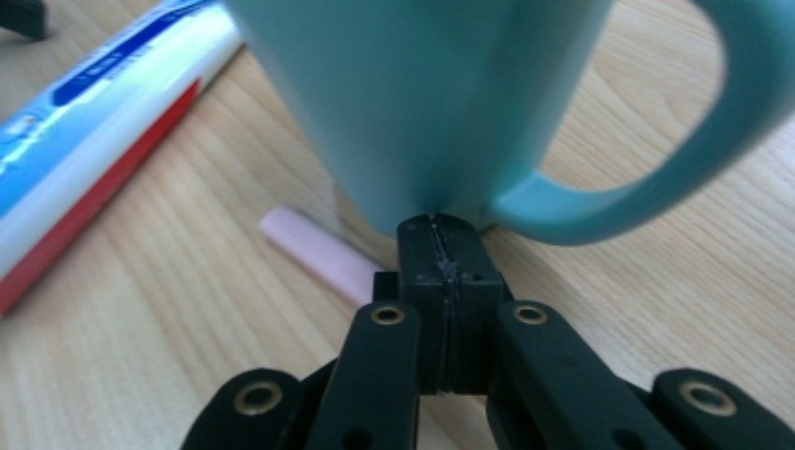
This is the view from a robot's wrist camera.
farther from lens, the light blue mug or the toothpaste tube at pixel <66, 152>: The toothpaste tube
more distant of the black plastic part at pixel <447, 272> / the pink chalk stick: The pink chalk stick
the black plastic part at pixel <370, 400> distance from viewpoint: 63 millimeters
